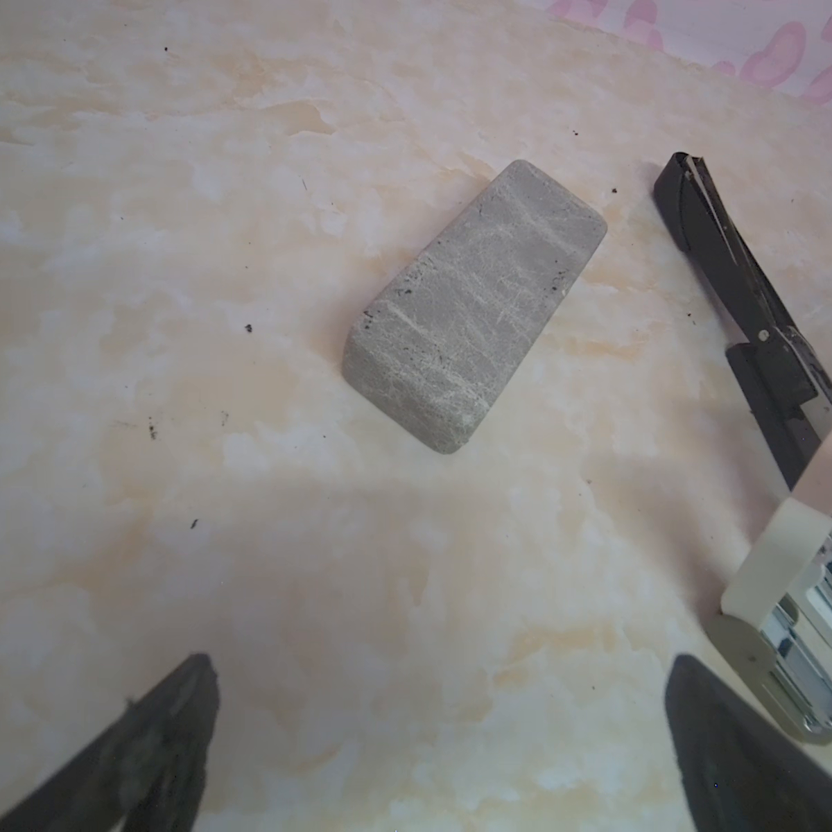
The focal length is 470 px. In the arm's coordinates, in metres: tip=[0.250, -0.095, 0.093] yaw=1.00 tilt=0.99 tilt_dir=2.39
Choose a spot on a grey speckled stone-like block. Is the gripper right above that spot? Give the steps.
Grey speckled stone-like block: at (442, 339)
Where the gripper would land: (368, 686)
Gap right in the picture: about 0.018 m
Gap up in the picture: about 0.120 m
Picture right, in the arm's axes = (cos(yaw), sin(yaw)) = (cos(1.00), sin(1.00)) = (0.540, 0.841)
Picture up, in the arm's axes = (-sin(yaw), cos(yaw)) = (-0.841, 0.540)
Move = gap right * picture right + gap up * picture up = 0.018 * (0.540, 0.841) + 0.120 * (-0.841, 0.540) = (-0.091, 0.080) m
Target = tip + move = (0.250, -0.095) + (-0.091, 0.080) = (0.159, -0.015) m
Distance to move = sqrt((-0.091)^2 + 0.080^2) = 0.121 m
Lined up (within 0.02 m)? 0.121 >= 0.02, so no
